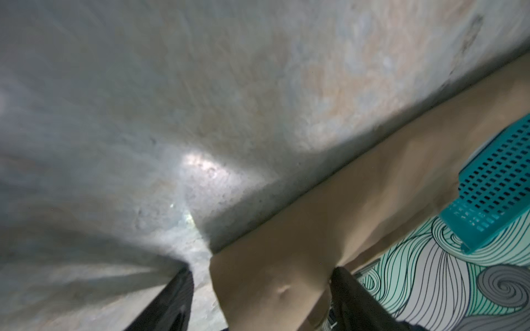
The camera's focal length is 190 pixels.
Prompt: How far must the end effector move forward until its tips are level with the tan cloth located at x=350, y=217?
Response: approximately 0.5 inches

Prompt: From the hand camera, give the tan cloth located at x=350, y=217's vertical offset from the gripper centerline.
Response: 0.9 inches up

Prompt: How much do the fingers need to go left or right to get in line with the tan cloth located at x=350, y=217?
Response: 1.8 inches right

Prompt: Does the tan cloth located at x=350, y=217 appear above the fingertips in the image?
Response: yes

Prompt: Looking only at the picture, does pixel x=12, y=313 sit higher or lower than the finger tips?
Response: lower

